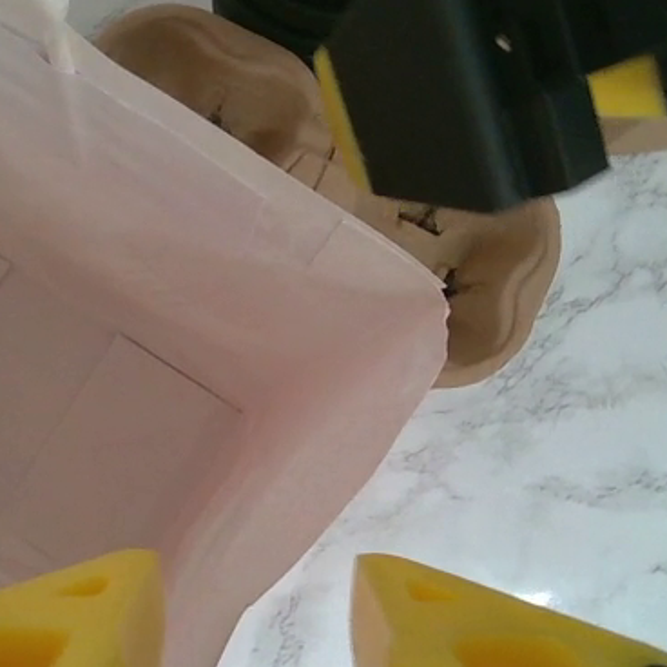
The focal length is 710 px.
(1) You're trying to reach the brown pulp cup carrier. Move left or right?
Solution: Right
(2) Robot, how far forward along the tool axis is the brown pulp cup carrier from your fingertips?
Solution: 0.234 m
